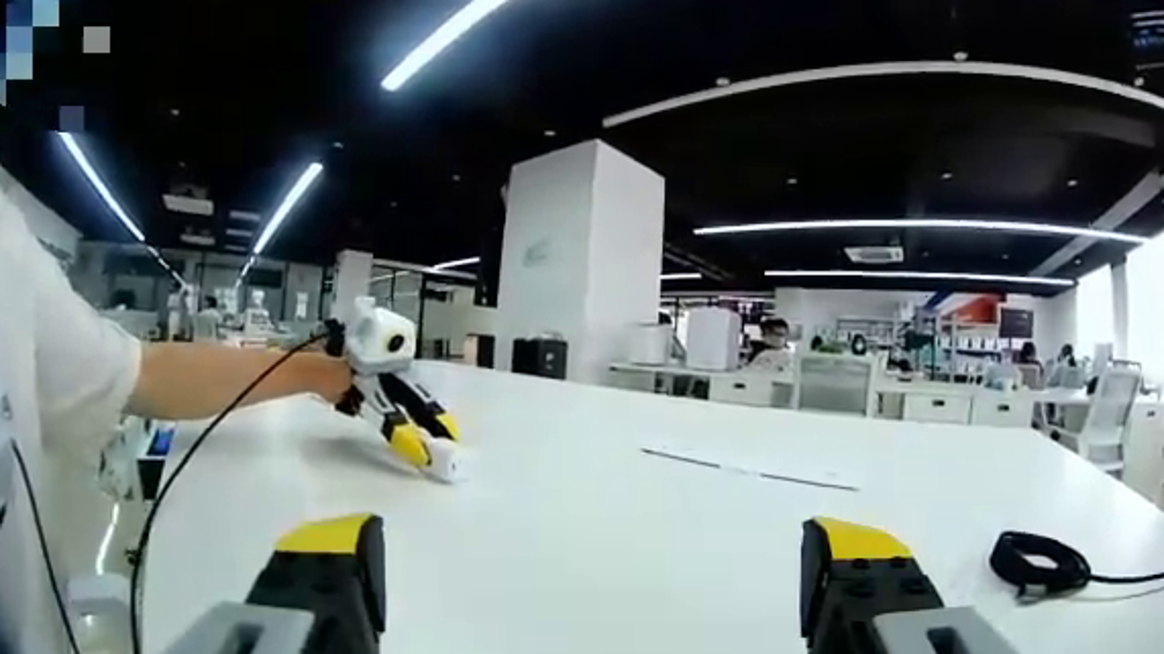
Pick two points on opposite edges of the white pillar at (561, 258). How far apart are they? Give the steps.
Actual size ≈ 144.0 cm
Edges: (501, 253), (660, 267)
Apparent size = √((660 − 501)² + (267 − 253)²) = 160 px
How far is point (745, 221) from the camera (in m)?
4.765
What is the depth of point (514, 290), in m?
3.706
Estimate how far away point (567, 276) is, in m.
3.359
